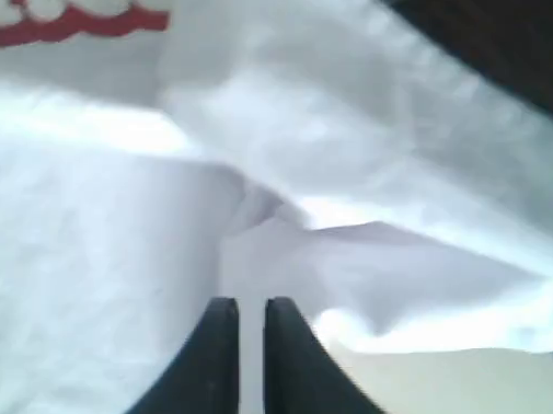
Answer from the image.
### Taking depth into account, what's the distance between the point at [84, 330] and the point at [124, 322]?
1.9 cm

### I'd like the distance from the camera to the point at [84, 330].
25.8 cm

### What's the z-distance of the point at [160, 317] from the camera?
26.8 cm

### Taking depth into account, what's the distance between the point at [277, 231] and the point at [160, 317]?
7.3 cm

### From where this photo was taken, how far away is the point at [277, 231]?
28.0 cm

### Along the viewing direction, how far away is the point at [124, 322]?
26.3 cm

